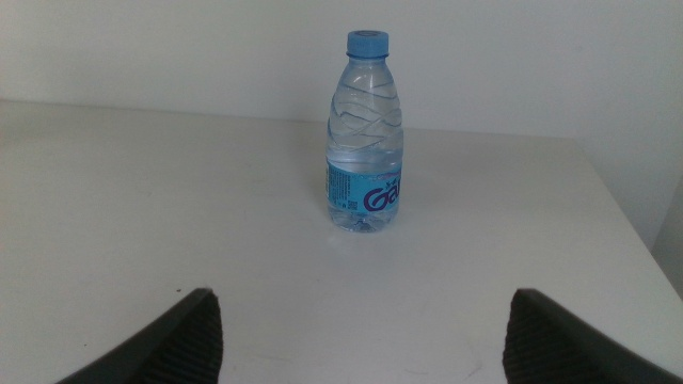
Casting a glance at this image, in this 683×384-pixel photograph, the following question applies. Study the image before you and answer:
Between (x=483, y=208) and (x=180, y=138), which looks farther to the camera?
(x=180, y=138)

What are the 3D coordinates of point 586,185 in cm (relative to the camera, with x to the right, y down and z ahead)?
(25.8, -0.7, 51.2)

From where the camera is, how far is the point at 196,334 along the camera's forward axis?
10.0 centimetres

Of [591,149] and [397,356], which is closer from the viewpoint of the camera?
[397,356]

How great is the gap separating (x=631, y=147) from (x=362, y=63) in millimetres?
434

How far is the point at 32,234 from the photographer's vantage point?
1.364 ft

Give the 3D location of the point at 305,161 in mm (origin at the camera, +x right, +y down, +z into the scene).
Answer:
(-41, -34, 545)

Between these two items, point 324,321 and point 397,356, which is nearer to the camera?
point 397,356

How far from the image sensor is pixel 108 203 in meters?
0.462

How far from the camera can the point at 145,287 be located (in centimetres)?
36.2

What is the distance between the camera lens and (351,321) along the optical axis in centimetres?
33.5

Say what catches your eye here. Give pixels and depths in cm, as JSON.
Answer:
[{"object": "blue bottle", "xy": [366, 134], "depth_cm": 37.8}]

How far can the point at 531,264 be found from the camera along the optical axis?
15.52 inches

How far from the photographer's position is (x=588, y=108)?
597 mm

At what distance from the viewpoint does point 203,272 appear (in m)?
0.378

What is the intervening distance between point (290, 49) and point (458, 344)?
42.3 cm

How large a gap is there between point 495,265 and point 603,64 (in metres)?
0.328

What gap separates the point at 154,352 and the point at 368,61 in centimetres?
30.8
